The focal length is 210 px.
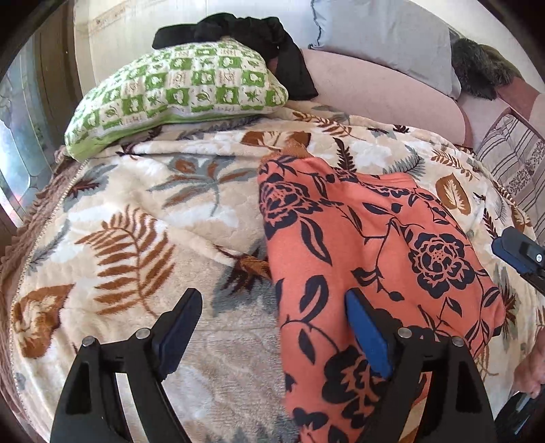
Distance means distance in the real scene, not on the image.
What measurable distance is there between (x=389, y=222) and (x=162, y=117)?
426 millimetres

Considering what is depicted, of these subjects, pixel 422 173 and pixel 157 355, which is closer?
pixel 157 355

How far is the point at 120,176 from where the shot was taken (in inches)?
11.19

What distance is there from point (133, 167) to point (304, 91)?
0.420m

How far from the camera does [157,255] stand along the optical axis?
0.195 metres

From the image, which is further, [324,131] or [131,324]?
[324,131]

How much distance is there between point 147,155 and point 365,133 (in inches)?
18.92

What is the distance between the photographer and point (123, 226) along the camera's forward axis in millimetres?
215

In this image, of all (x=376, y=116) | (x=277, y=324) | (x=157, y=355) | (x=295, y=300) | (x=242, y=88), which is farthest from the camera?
(x=376, y=116)

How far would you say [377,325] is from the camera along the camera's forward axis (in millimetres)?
74

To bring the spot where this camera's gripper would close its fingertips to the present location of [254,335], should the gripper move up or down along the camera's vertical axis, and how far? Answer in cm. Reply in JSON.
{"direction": "down", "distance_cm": 4.6}

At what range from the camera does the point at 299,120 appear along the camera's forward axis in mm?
451

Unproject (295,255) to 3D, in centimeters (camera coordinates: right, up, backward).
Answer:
(1.5, -1.3, -12.9)

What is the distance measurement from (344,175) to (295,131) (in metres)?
0.231

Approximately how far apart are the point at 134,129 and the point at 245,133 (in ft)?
0.758

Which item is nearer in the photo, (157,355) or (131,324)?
(157,355)

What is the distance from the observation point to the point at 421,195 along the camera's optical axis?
0.205m

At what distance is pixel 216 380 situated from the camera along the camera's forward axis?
125 millimetres

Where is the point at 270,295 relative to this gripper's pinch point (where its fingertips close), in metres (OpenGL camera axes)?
(-0.001, -0.019, -0.049)

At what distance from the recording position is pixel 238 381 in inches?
4.98

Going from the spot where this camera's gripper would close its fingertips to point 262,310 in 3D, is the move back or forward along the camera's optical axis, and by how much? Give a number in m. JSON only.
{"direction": "forward", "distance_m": 0.038}

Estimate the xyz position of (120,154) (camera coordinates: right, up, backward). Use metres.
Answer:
(-0.309, 0.163, -0.320)

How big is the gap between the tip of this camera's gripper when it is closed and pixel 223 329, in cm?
6.2

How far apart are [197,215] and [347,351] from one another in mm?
208

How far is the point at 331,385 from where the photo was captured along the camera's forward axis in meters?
0.085

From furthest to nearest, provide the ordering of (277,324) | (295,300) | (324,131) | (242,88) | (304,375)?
(324,131)
(242,88)
(277,324)
(295,300)
(304,375)

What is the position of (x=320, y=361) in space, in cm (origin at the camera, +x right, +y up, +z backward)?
(2.6, -6.6, -9.3)
